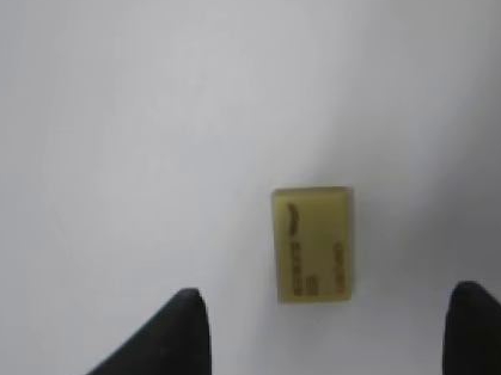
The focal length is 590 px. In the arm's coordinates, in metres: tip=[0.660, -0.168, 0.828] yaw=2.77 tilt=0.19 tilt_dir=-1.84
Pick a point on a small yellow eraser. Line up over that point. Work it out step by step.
Small yellow eraser: pixel (312, 221)
Going straight down, the gripper lands at: (329, 266)
Gap right in the image ≈ -0.005 m
Gap up in the image ≈ 0.013 m
Image right, in the arm's axes = (cos(yaw), sin(yaw)) = (cos(2.77), sin(2.77)) = (-0.932, 0.363)
Image up, in the arm's axes = (-sin(yaw), cos(yaw)) = (-0.363, -0.932)
Move = gap right · image right + gap up · image up = -0.005 · (-0.932, 0.363) + 0.013 · (-0.363, -0.932) = (0.000, -0.014) m
Target = tip + move = (0.660, -0.168) + (0.000, -0.014) = (0.660, -0.182) m
Length of the move = √(0.000² + (-0.014)²) = 0.014 m
Lined up before moving (within 0.02 m)? 0.014 < 0.02, so yes
